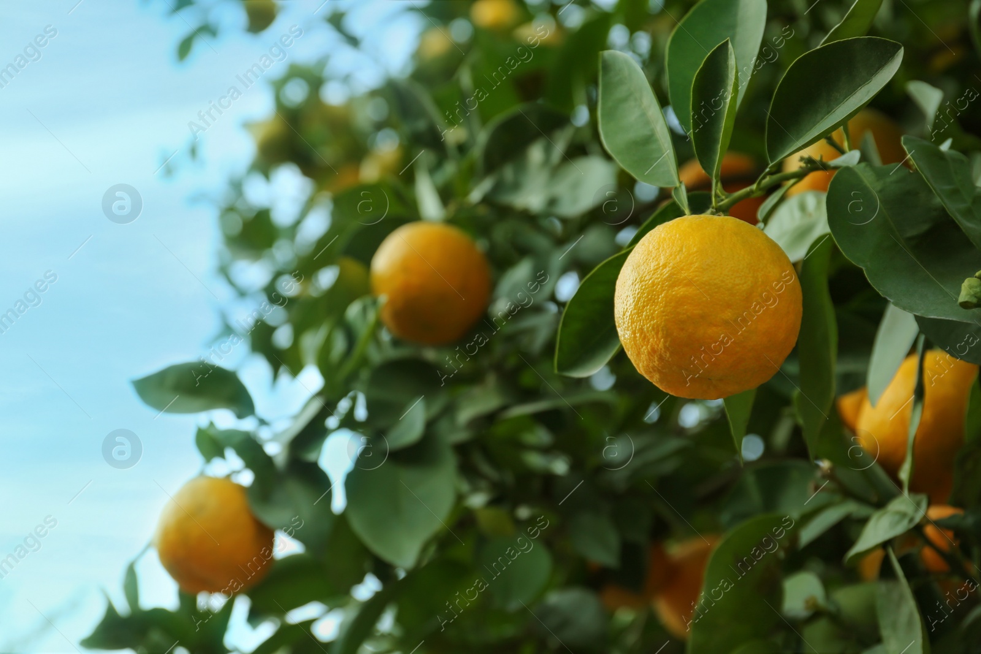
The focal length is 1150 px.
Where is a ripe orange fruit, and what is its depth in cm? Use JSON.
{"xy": [707, 306], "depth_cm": 42.5}
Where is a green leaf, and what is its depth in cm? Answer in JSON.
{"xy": [816, 343], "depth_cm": 49.1}
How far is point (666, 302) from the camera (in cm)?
42.7
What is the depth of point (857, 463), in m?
0.591
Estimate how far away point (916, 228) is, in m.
0.453
